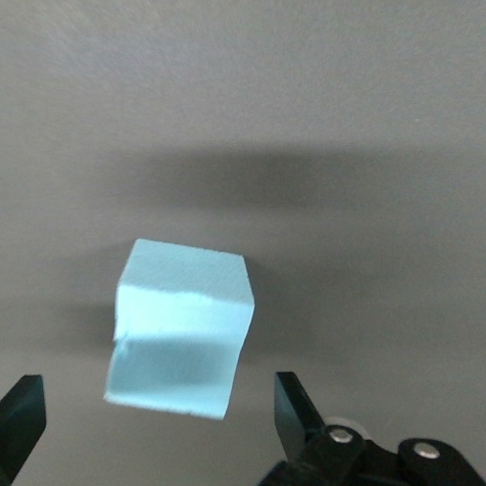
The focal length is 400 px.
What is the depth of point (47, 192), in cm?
20.5
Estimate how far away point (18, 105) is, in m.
0.190
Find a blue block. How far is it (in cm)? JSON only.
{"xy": [181, 327], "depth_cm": 15.7}
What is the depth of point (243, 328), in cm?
15.6
